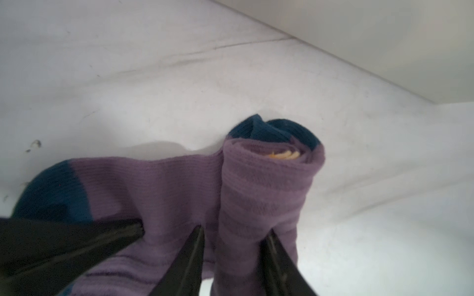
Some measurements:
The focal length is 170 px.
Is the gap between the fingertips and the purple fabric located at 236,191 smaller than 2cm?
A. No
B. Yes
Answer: A
